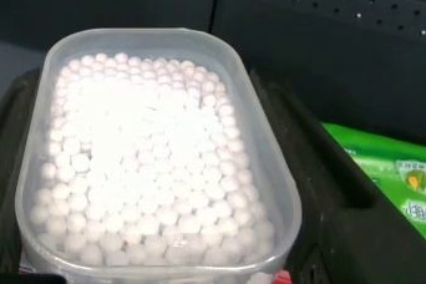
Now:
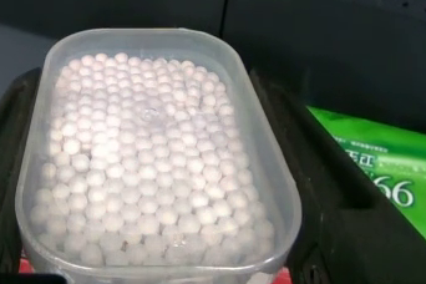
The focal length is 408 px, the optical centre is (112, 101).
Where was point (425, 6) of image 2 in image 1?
[397, 24]
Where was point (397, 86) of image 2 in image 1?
[373, 98]
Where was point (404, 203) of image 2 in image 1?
hidden
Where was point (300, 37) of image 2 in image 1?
[282, 53]
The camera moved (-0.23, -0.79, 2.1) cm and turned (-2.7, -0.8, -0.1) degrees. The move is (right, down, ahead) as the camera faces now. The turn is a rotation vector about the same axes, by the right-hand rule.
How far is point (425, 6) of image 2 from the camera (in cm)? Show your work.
Match in image 1: (397, 24)
Lens distortion: too large to triangulate
Depth ≈ 43.9 cm
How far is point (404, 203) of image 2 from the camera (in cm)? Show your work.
Match in image 1: hidden, so can't triangulate
Depth ≈ 21.3 cm
